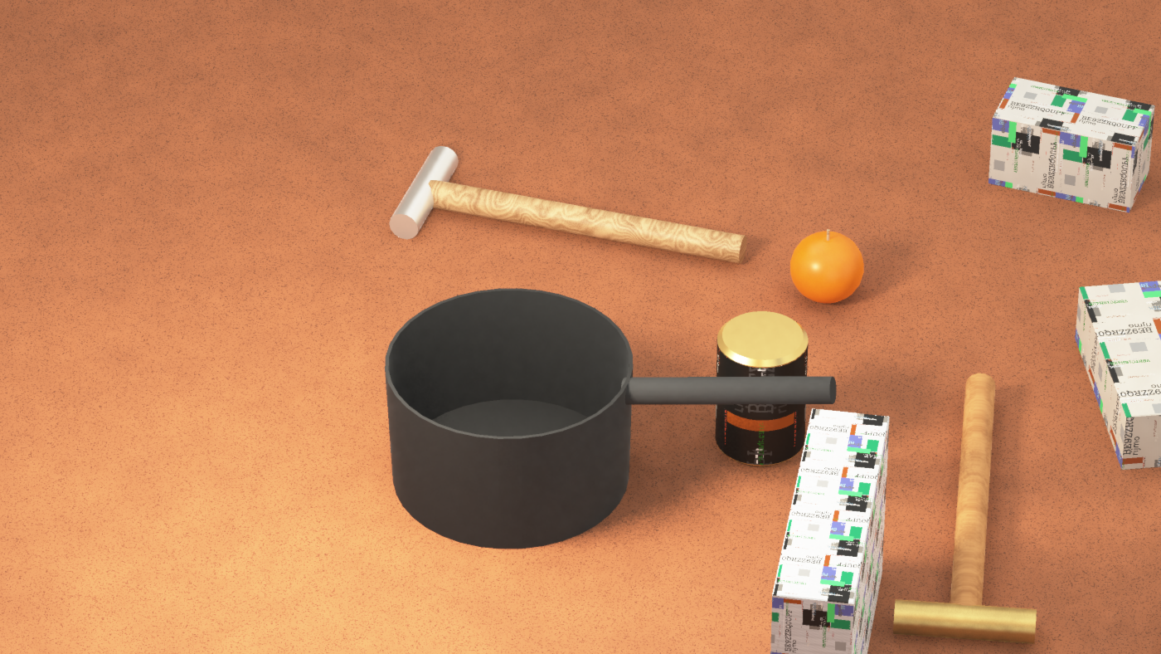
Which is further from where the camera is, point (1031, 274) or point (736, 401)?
point (1031, 274)

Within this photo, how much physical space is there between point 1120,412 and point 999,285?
0.26 meters

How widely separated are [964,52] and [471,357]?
0.70 m

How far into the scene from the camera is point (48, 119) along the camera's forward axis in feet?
13.18

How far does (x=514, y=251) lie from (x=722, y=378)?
0.41 metres

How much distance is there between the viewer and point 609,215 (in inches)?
151.59

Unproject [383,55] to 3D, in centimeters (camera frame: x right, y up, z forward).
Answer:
(-18.4, 25.4, 410.2)

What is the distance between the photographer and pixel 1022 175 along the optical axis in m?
3.91

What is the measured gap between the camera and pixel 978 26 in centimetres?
413.8

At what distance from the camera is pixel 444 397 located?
3652 millimetres

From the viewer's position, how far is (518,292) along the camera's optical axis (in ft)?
11.85

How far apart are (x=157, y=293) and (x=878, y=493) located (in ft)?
2.47

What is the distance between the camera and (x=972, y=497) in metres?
3.54

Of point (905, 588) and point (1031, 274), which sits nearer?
point (905, 588)

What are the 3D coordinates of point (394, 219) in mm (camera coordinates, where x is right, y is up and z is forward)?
(-163, 94, 3858)

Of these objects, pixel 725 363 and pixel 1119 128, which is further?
pixel 1119 128

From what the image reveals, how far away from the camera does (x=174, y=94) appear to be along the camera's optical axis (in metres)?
4.05

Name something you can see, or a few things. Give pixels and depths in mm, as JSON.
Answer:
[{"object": "hammer", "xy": [969, 544], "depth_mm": 3488}]
